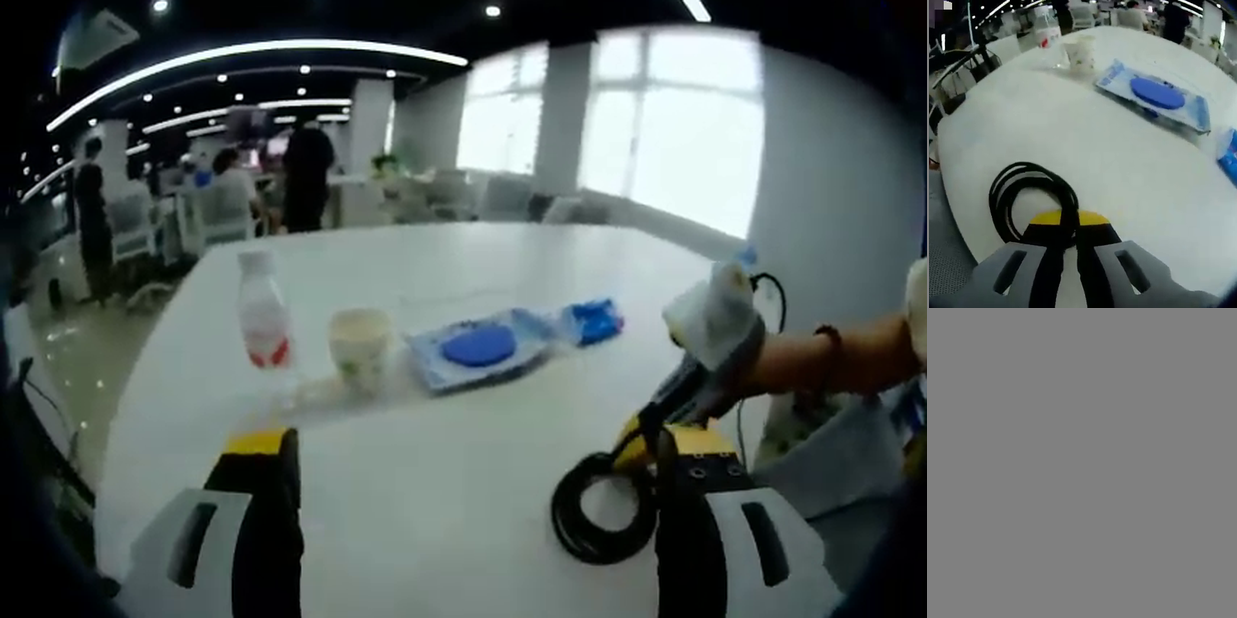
How far does the surface at (1051, 71) lie from the point of view of this shot?
[A] 29 cm [B] 16 cm [C] 5 cm [D] 9 cm
[A] 29 cm

The blue disc near (1153, 94) and the surface at (1134, 43): distance?
[A] 41 cm [B] 24 cm
[A] 41 cm

What's the distance to the paper cup near (1080, 50) from the camera position?
[A] 58 cm [B] 20 cm [C] 41 cm [D] 28 cm
[B] 20 cm

What's the camera's distance to the surface at (1134, 43)?
[A] 39 cm [B] 79 cm [C] 19 cm
[A] 39 cm

Does the blue disc near (1153, 94) fall at a range of less than 25 cm from the camera?
[A] Yes [B] No
[A] Yes

Looking at this photo, is the surface at (996, 226) farther from the camera than the surface at (1101, 83)?
[A] Yes [B] No
[B] No

What depth would a depth sensor at the camera report for the surface at (1010, 57)?
[A] 135 cm [B] 95 cm
[A] 135 cm

